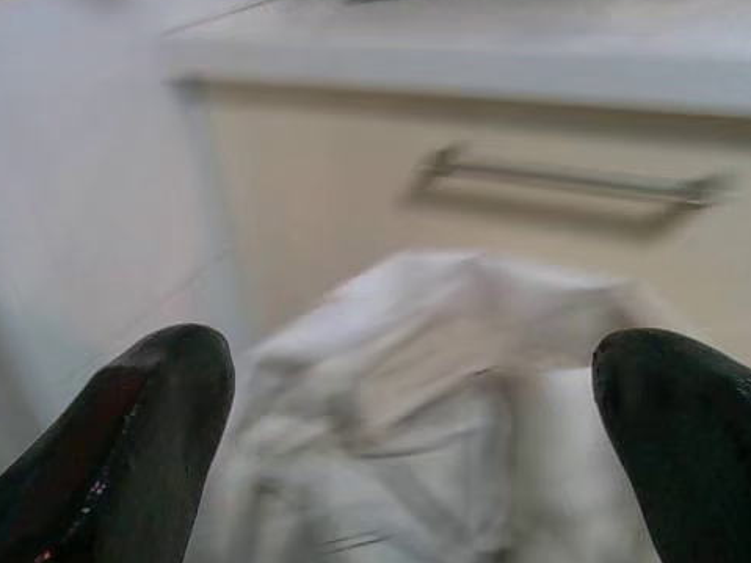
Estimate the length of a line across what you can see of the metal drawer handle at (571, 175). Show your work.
Real size: about 19.4 cm
Edges: (425, 165), (730, 187)
Apparent size = sqrt((730 - 425)^2 + (187 - 165)^2) = 306 px
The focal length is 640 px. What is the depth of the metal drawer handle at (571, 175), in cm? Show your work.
Distance = focal length * real size / apparent size = 640 * 19.4 / 306 = 40.6 cm
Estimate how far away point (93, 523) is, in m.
0.06
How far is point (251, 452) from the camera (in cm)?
39.3
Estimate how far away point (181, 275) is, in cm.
58.1
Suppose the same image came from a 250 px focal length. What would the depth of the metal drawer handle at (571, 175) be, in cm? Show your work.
Distance = focal length * real size / apparent size = 250 * 19.4 / 306 = 15.8 cm
